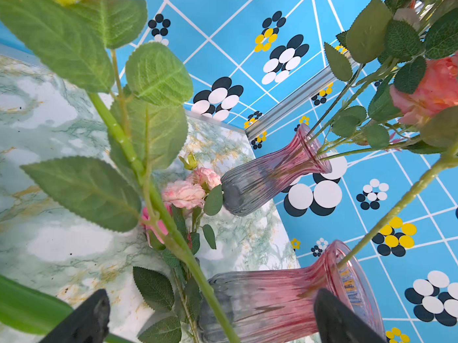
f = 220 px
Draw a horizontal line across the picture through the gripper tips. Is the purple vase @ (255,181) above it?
yes

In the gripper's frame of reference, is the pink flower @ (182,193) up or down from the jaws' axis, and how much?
0.09 metres down

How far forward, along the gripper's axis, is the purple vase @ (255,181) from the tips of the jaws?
0.34 metres

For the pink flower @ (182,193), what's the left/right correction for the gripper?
0.04 metres left

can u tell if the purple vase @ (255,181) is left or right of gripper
right

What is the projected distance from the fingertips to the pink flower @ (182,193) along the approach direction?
0.23 metres

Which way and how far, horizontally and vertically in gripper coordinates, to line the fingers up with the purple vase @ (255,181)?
0.10 metres right and 0.13 metres down

